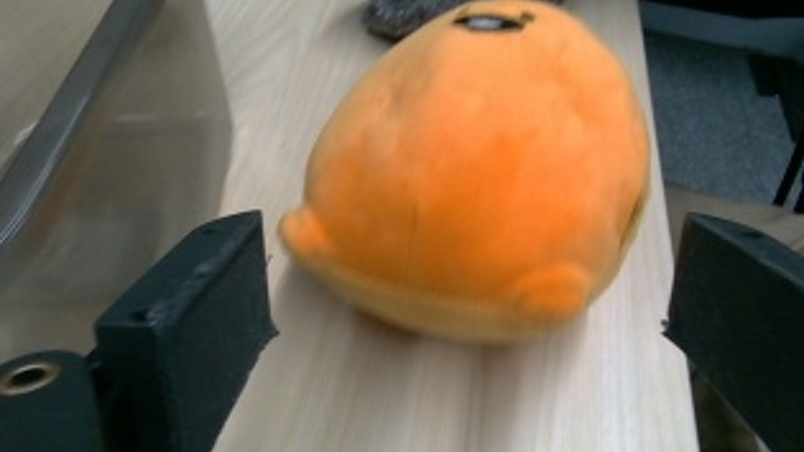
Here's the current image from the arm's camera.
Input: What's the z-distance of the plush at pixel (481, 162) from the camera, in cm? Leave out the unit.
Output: 17.1
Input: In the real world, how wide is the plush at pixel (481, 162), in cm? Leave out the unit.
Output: 11.6
